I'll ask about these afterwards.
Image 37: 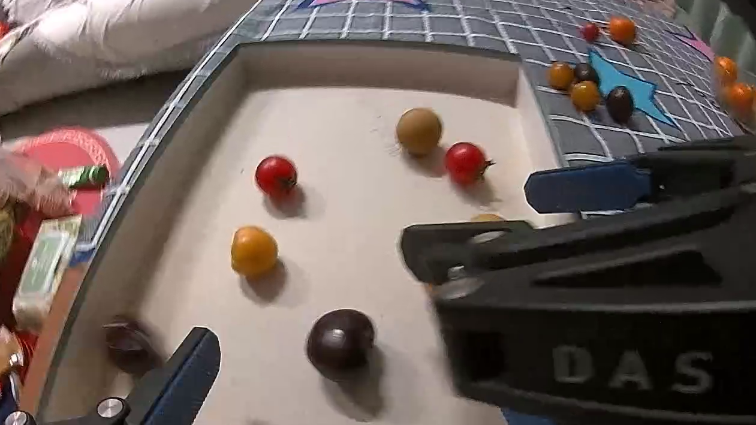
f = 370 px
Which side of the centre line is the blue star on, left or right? right
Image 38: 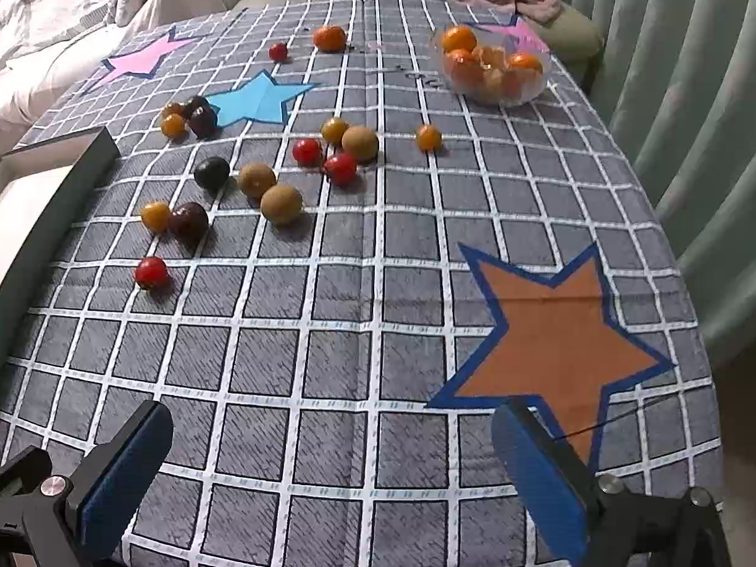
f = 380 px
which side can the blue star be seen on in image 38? left
